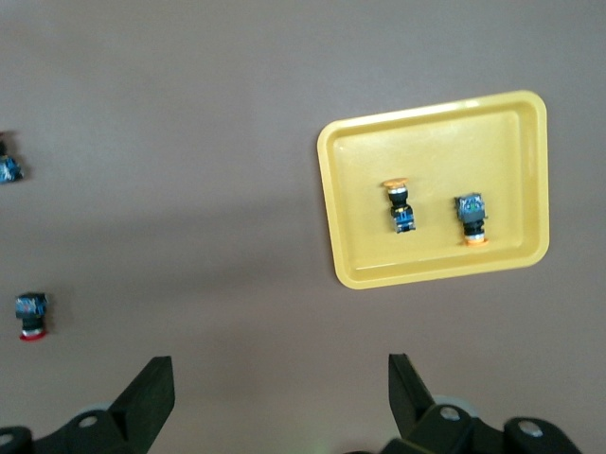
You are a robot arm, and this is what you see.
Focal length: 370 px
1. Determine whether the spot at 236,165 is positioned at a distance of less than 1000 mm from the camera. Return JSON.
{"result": true}
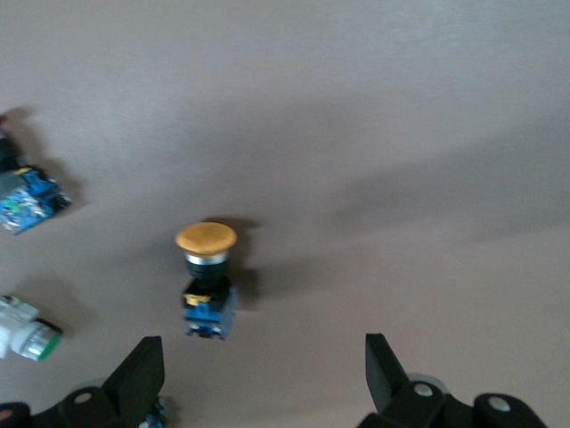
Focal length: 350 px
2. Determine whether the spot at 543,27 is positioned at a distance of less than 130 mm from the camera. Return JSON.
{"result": false}
